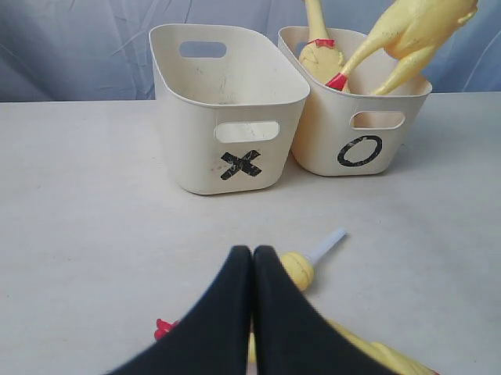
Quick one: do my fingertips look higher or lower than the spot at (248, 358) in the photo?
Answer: In the photo, the fingertips appear higher than the spot at (248, 358).
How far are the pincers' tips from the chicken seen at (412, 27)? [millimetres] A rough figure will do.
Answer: Looks like 445 mm.
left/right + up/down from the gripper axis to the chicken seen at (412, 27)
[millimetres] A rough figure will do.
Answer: Go 193 mm to the right and 68 mm up.
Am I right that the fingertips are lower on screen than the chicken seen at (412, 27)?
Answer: Yes.
